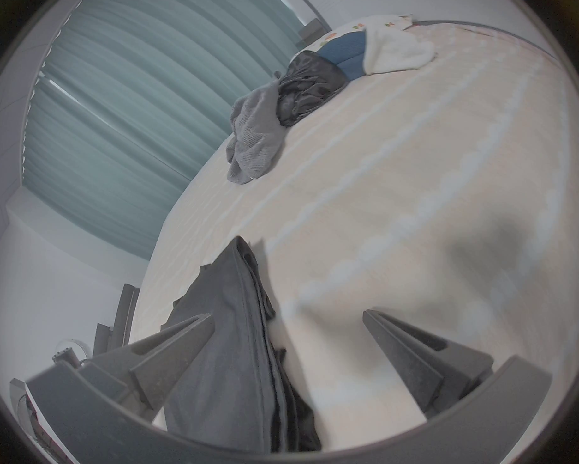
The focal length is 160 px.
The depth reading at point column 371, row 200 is 5.1 in.
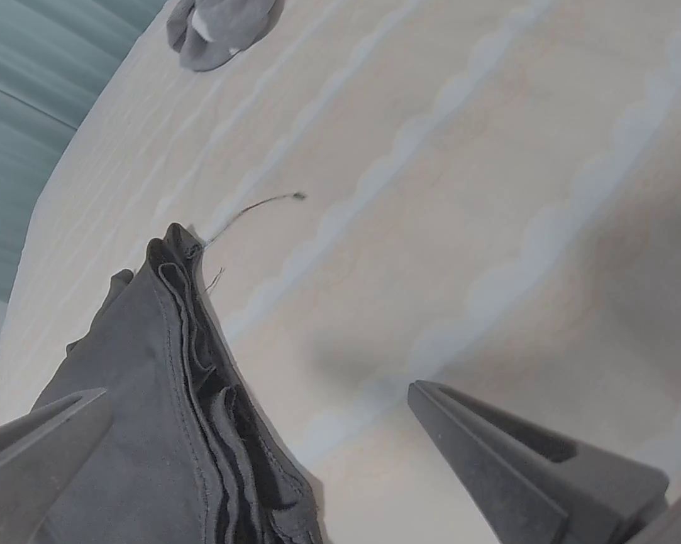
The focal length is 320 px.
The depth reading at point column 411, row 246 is 5.4 in.
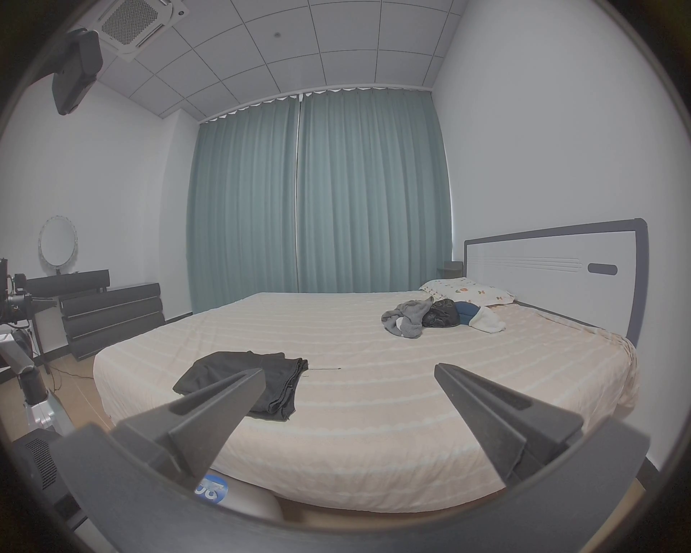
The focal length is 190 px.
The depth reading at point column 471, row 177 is 52.9 in.
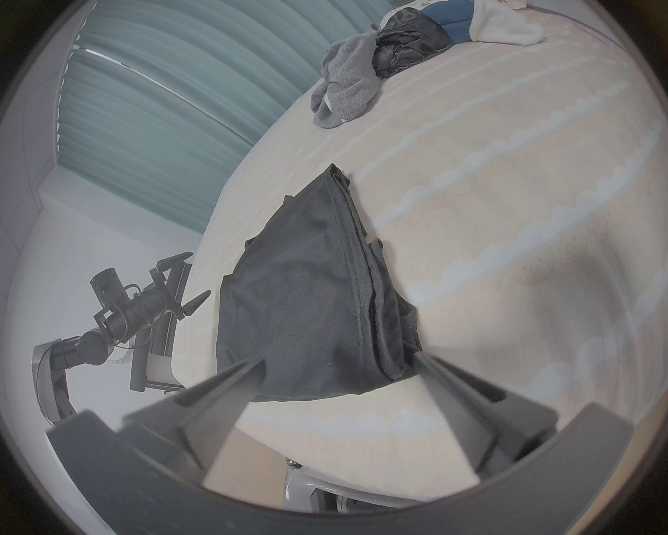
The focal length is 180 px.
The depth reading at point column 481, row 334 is 3.2 in.
